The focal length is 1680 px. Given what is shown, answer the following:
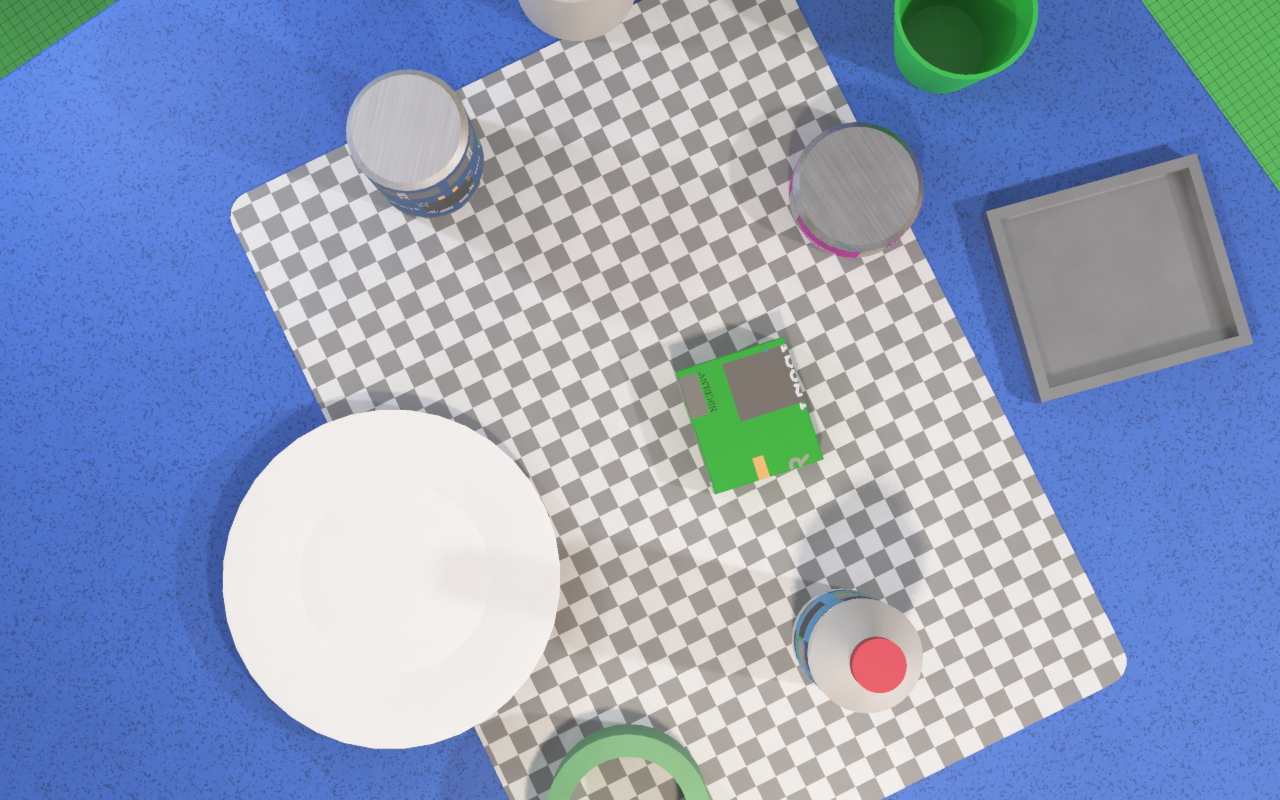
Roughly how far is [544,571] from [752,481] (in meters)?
0.15

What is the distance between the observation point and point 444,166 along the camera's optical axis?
1009 millimetres

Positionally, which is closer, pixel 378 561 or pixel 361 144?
pixel 361 144

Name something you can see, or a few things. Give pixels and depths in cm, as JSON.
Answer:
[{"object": "can", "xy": [415, 143], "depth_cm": 101.0}]

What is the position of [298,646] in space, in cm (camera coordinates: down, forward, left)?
(16.0, 109.3, 22.2)

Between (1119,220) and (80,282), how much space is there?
0.69m

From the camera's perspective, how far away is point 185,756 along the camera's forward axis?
1.10 meters

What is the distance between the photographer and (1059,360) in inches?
43.71

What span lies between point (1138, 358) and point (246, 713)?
2.073 ft

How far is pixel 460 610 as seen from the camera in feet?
3.61

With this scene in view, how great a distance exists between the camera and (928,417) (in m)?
1.11

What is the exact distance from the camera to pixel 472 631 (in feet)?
3.60

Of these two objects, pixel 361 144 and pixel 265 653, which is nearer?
pixel 361 144

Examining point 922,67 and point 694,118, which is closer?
point 922,67

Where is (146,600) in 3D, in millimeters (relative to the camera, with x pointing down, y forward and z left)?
(132, 1105, 325)

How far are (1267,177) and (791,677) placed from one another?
46.0 centimetres

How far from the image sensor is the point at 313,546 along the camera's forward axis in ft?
3.61

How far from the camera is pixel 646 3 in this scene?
1126mm
